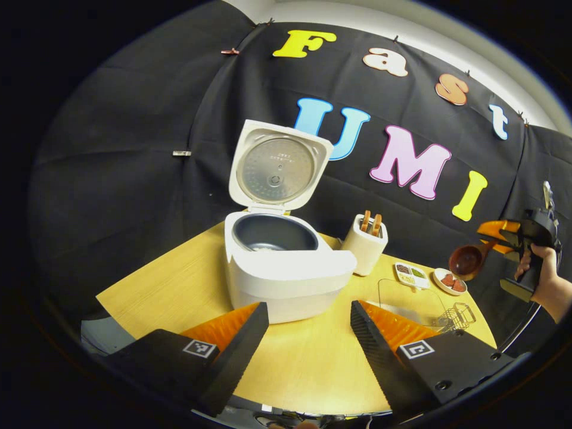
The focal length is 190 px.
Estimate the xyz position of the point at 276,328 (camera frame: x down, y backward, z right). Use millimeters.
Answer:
(266, -329, -28)

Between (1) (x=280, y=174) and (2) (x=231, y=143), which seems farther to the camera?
(2) (x=231, y=143)

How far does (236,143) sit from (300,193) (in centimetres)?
49.6

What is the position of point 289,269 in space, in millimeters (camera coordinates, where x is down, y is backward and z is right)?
(92, -273, 4)

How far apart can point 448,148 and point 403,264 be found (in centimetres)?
64.4

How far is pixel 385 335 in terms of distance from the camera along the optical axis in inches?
3.05

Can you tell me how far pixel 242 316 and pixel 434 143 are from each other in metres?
0.949

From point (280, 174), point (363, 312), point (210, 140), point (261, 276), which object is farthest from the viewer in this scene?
point (210, 140)

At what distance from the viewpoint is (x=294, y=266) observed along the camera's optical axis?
0.917 ft

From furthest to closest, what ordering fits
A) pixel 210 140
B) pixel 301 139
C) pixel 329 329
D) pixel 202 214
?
pixel 202 214
pixel 210 140
pixel 301 139
pixel 329 329

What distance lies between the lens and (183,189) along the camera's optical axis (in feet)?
2.880

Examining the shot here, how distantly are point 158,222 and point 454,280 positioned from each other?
142.0cm

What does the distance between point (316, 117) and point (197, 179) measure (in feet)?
2.145

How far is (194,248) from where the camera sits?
0.527 m

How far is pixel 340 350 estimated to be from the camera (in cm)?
28.6

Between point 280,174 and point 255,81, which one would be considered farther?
point 255,81

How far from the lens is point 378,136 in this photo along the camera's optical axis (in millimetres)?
674

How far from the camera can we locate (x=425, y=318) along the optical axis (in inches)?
14.41

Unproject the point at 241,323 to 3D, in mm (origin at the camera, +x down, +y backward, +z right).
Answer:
(83, -108, -33)

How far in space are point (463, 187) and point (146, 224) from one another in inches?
60.34

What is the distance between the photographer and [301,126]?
74.5 centimetres

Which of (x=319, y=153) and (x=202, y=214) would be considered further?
(x=202, y=214)

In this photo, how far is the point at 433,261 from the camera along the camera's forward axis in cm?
73.4
